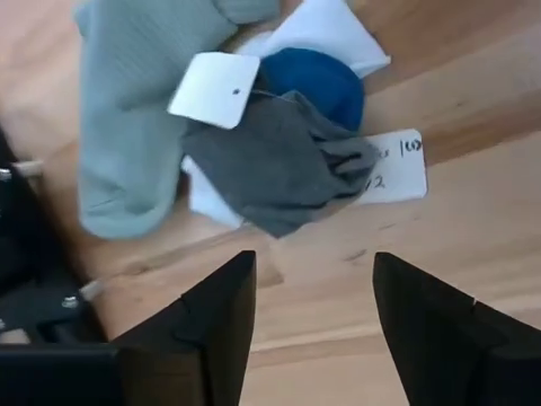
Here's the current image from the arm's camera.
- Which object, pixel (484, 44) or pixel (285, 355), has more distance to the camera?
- Pixel (285, 355).
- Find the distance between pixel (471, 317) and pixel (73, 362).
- 62 millimetres.
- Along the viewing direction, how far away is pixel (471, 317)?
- 64 millimetres.
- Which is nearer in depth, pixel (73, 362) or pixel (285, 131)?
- Pixel (73, 362).
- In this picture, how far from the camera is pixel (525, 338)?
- 57 millimetres.
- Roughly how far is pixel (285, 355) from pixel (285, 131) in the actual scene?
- 160 millimetres.
